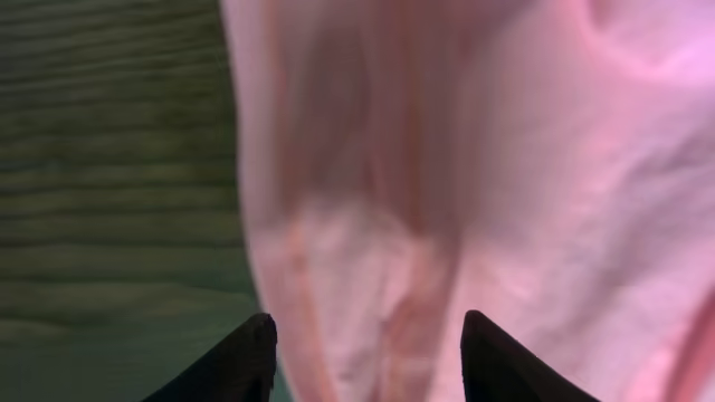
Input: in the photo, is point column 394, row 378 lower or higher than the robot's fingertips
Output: Lower
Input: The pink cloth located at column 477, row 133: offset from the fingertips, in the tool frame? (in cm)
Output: Right: 4.2cm, up: 3.8cm, forward: 5.4cm
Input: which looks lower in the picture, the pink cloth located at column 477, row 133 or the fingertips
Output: The fingertips
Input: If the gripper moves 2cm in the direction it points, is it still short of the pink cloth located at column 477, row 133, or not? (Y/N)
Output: Y
